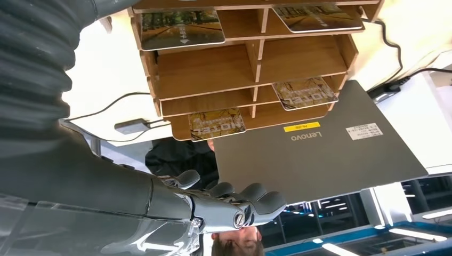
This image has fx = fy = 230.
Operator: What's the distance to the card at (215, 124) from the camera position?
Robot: Roughly 9.0 inches.
